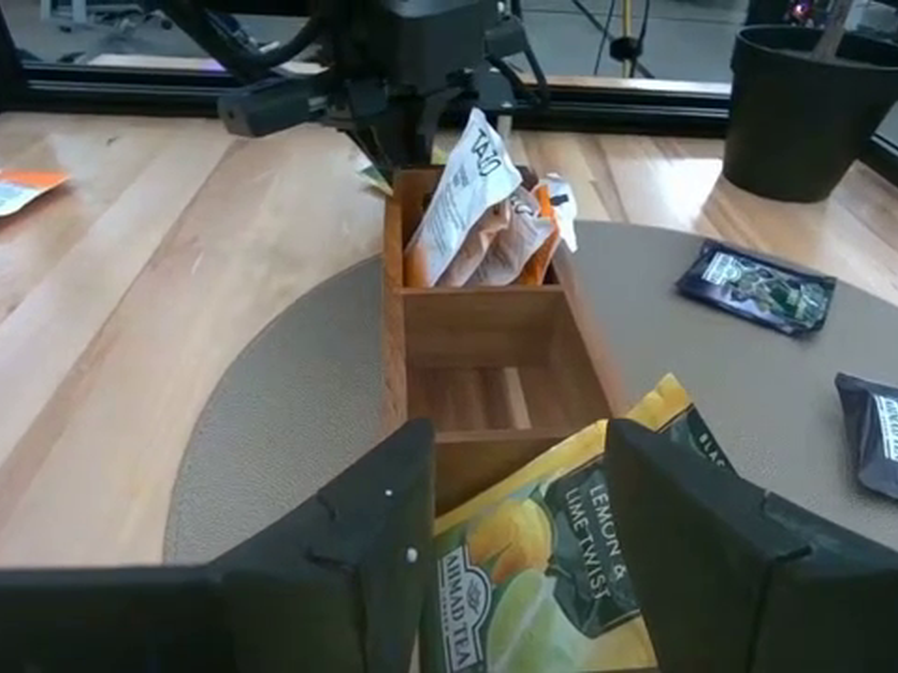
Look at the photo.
Operator: Fingertips to the wooden tray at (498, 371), what's the distance? Reply in plain English.
Robot: The wooden tray is located 151 millimeters from the end effector's fingertips.
